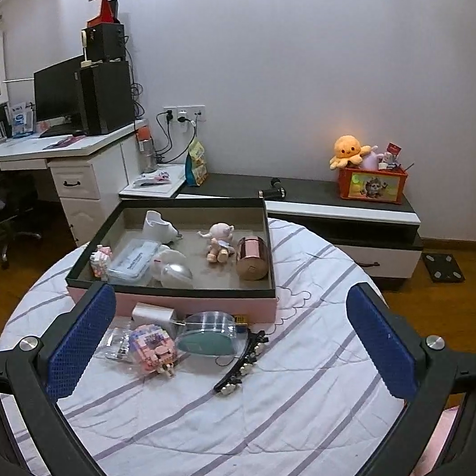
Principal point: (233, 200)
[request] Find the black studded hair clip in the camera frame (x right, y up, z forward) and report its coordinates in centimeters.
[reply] (1.4, -17.1, 26.2)
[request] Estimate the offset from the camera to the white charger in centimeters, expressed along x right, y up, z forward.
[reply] (-9.1, -12.6, 30.2)
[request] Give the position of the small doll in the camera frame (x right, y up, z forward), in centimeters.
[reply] (-1.5, -5.6, 43.0)
